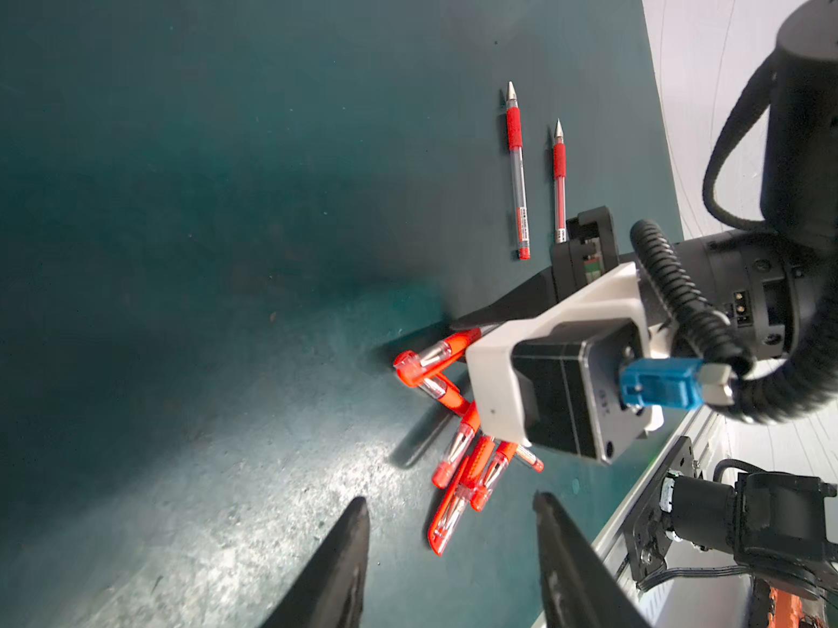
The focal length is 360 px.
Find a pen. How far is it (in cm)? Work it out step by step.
Position in the image: (513, 102)
Edge pixels: (510, 82), (524, 259)
Apparent size = √((524 - 510)² + (259 - 82)²) = 178 px
True size ≈ 13.5 cm
Distance from the camera = focal length · true size / apparent size = 360 · 13.5 / 178 = 27.3 cm
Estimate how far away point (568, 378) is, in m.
0.099
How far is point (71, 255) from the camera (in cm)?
12.4
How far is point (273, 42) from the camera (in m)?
0.176
